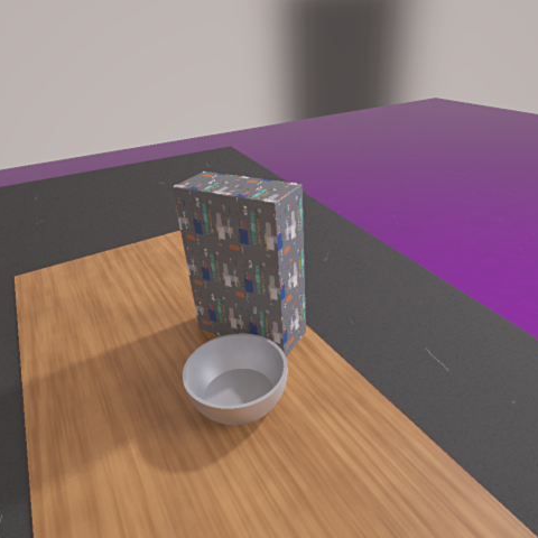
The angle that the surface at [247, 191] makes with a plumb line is 90 degrees.
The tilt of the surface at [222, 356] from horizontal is 69 degrees.
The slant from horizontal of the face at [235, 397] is 0 degrees.
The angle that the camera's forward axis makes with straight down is 60 degrees.
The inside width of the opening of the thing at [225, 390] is 8 centimeters.
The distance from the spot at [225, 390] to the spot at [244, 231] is 14 centimeters.
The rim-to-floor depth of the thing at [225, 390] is 3 centimeters.
